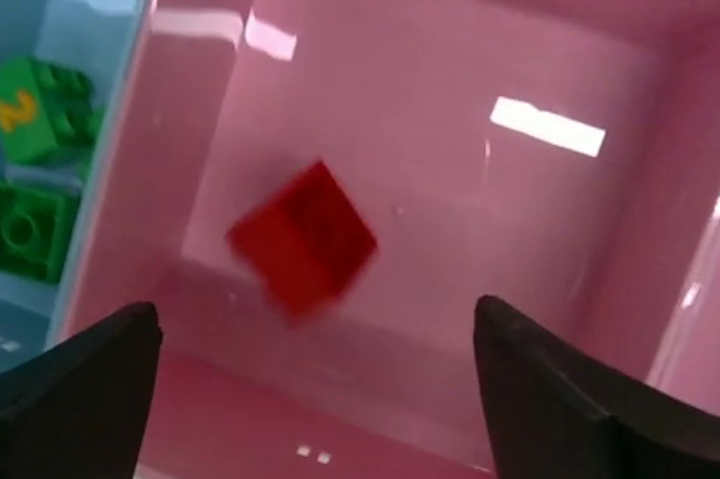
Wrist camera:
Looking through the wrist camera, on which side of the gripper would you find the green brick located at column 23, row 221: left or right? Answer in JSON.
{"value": "left"}
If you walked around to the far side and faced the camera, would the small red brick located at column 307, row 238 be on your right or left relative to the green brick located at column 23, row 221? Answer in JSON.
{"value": "left"}
